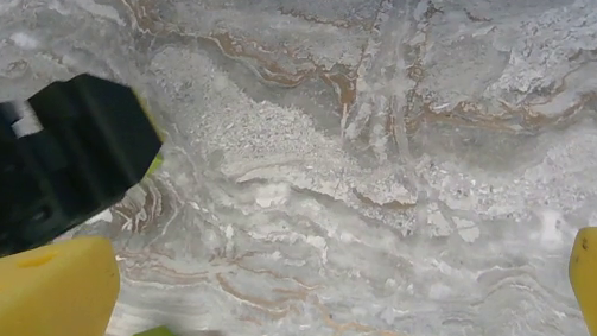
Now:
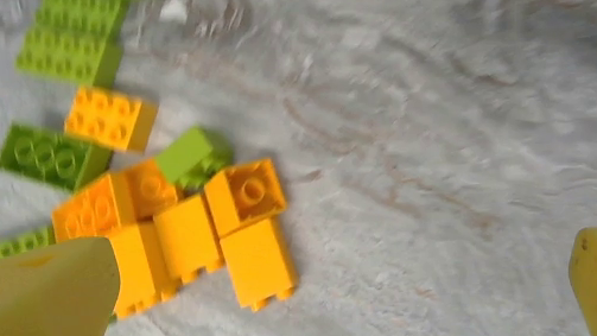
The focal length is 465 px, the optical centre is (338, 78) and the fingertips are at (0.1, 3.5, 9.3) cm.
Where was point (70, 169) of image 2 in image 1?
out of view
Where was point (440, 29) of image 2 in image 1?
[339, 167]
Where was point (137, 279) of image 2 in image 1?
out of view
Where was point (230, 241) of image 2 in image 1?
out of view
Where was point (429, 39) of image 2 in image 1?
[331, 180]
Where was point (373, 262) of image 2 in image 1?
out of view
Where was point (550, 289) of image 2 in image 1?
out of view
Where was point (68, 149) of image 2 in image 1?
out of view
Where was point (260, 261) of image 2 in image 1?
out of view
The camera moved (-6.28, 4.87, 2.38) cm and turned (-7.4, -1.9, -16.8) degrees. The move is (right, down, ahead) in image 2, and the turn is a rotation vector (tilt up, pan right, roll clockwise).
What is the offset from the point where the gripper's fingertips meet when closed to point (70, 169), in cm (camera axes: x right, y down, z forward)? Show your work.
Match in image 1: out of view, so can't triangulate
Estimated depth ≈ 28.1 cm
Right of the camera ≈ -16.4 cm
Down from the camera ≈ 5.5 cm
From the fingertips = (right, down, depth) − fingertips = (-16.4, 5.5, 28.1) − (0.1, 3.5, 9.3) = (-16.5, 2.0, 18.8) cm
Between the fingers? no
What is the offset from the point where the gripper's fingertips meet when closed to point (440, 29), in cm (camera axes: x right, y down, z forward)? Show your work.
Match in image 1: (339, 167)
Lens distortion: small
Without the rotation = (339, 167) rotated by (7.4, 1.9, 16.8) degrees = (337, 106)
Disparity in x = 337 − 440 = -103 px
Pixels from centre = 337 − 338 = -1 px
Depth = (focal length × move right − pixels from centre × move ahead) ÷ disparity = (465 × (-6.28) − (-1) × 2.38) ÷ (-103) = (-2920.2 − (-2.38)) ÷ (-103) = -2917.82 ÷ (-103) = 28.3 cm
Right of the camera = (x − centre x) × depth ÷ focal length = (440 − 338) × 28.3 ÷ 465 = 6.2 cm
Down from the camera = (y − centre y) × depth ÷ focal length = (29 − 78) × 28.3 ÷ 465 = -3.0 cm
From the fingertips = (right, down, depth) − fingertips = (6.2, -3.0, 28.3) − (0.1, 3.5, 9.3) = (6.1, -6.5, 19.0) cm
Between the fingers? no
